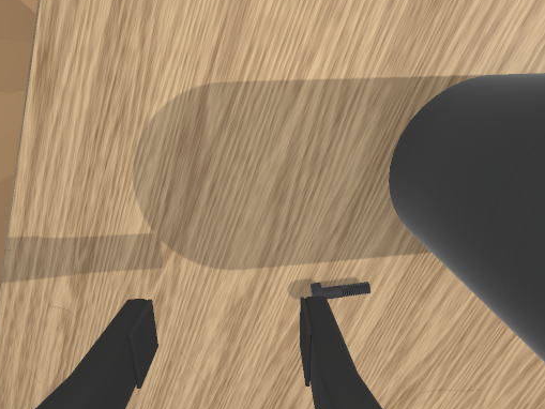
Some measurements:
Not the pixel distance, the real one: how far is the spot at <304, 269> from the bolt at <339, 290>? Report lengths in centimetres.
approximately 1.9 cm

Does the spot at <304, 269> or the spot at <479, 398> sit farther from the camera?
the spot at <479, 398>

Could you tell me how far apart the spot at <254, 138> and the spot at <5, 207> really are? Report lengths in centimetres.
approximately 85.7 cm

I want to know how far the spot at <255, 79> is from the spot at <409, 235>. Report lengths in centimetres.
approximately 10.1 cm

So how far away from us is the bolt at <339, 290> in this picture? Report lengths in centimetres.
approximately 16.7 cm

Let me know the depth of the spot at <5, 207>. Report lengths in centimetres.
approximately 76.6 cm

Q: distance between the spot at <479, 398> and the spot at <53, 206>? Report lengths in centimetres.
approximately 25.2 cm

